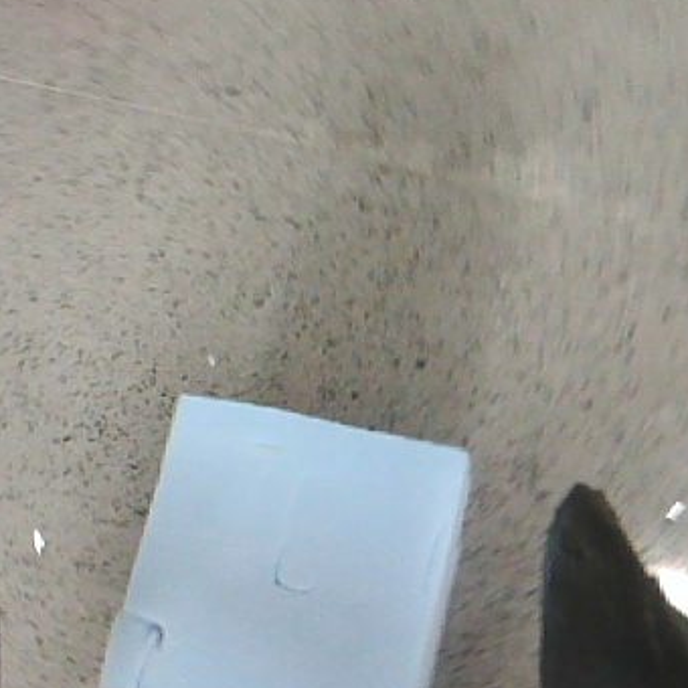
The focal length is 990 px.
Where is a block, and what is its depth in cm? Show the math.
Location: (280, 620)
Edge pixels: (143, 541), (443, 616)
Size in pixels = √((443 − 143)² + (616 − 541)²) = 309 px
Real size ≈ 5.9 cm
Distance = focal length × real size / size in pixels = 990 × 5.9 / 309 = 18.9 cm
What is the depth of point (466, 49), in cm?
33.2
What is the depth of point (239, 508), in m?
0.190
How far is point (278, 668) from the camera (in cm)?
18.3
